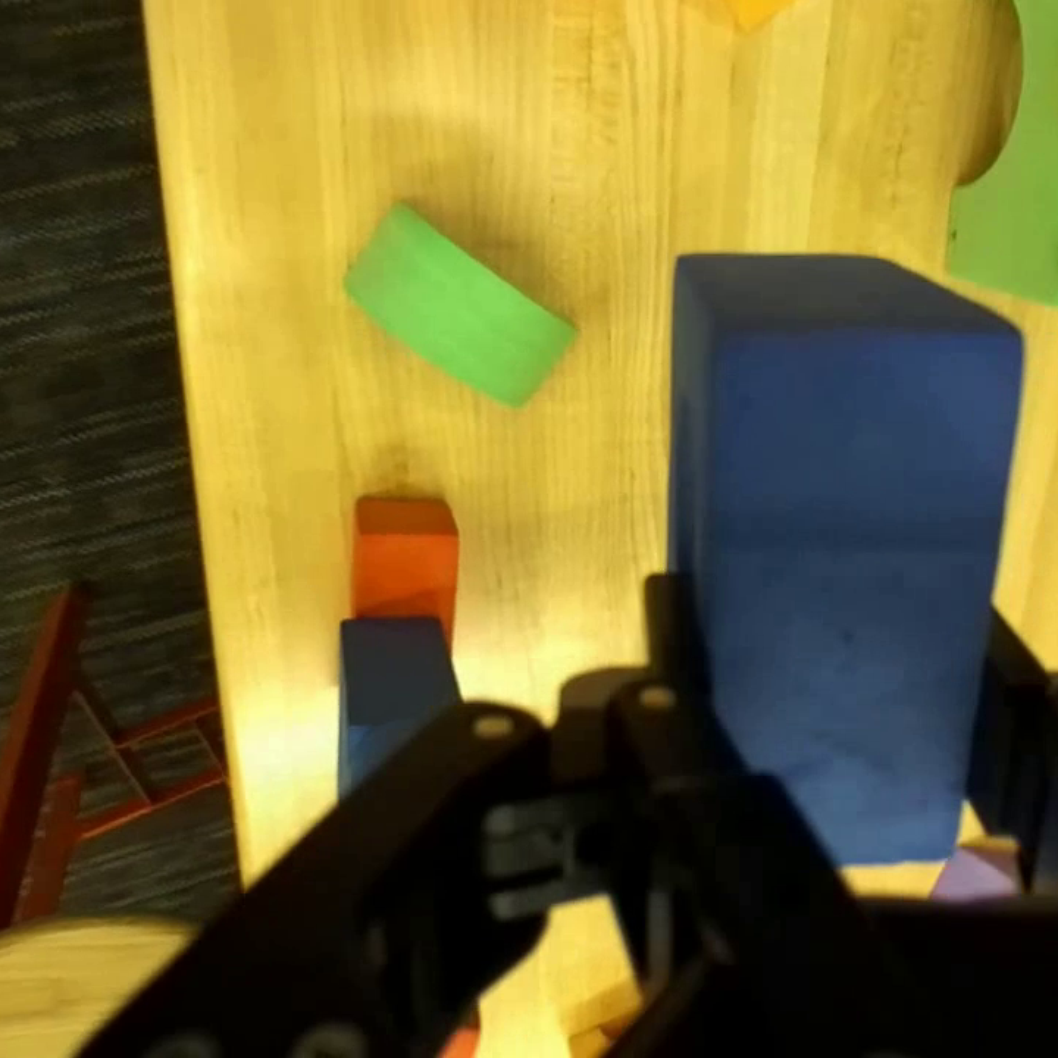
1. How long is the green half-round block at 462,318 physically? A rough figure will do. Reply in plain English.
About 3 inches, I think.
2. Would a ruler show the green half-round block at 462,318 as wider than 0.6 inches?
yes
